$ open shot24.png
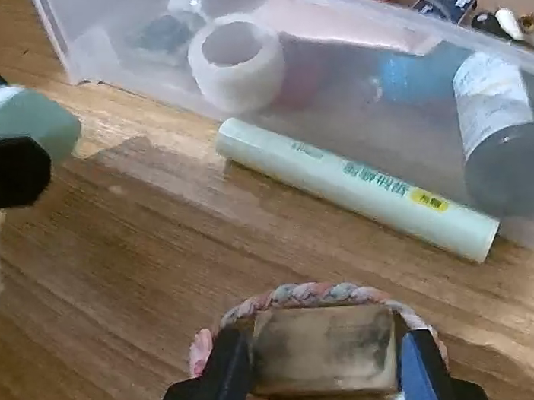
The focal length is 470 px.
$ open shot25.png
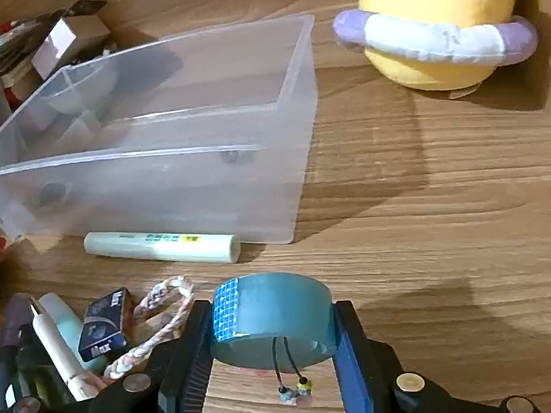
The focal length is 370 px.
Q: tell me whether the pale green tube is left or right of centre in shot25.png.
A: left
